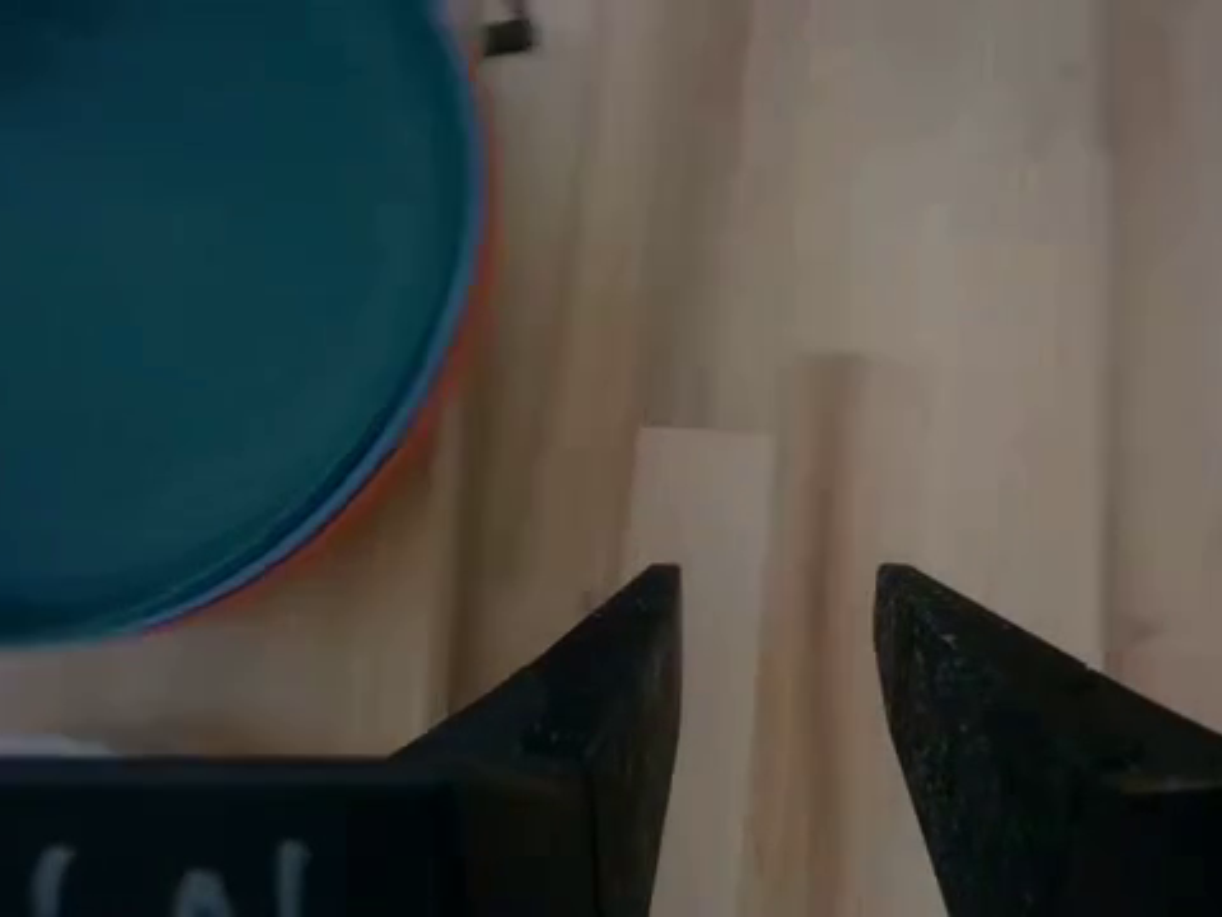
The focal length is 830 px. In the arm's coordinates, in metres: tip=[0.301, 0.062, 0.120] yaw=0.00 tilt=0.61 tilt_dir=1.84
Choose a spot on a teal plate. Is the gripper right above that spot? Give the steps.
Teal plate: at (154, 304)
Where the gripper would land: (840, 640)
Gap right in the picture ≈ -0.155 m
Gap up in the picture ≈ 0.076 m
Picture right, in the arm's axes = (cos(yaw), sin(yaw)) = (cos(0.00), sin(0.00)) = (1.000, 0.000)
Picture up, in the arm's axes = (-sin(yaw), cos(yaw)) = (0.000, 1.000)
Move = gap right · picture right + gap up · picture up = -0.155 · (1.000, 0.000) + 0.076 · (0.000, 1.000) = (-0.155, 0.076) m
Target = tip + move = (0.301, 0.062) + (-0.155, 0.076) = (0.146, 0.138) m
Length of the move = √((-0.155)² + 0.076²) = 0.173 m
Lined up (within 0.02 m)? 0.173 ≥ 0.02, so no
